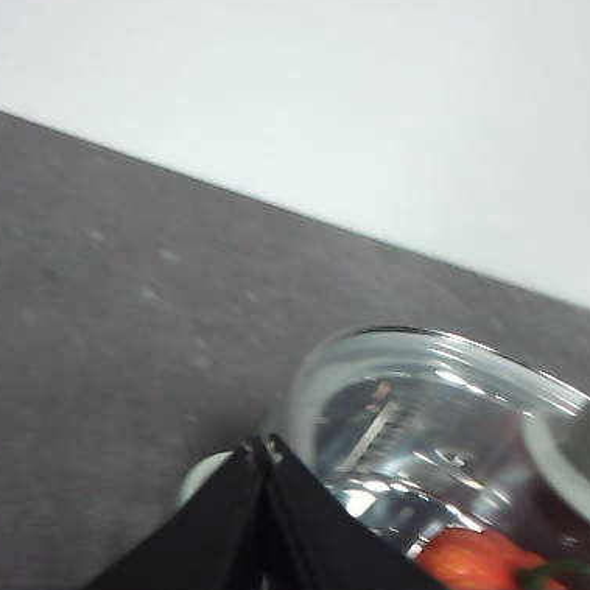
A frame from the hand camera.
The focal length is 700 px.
Before approaching the pumpkin near (475, 558), the arm must first move 4 inches to the right and 5 inches down.
In the pointing direction, the distance still to close between the jaws and the pumpkin near (475, 558) is 5 inches.
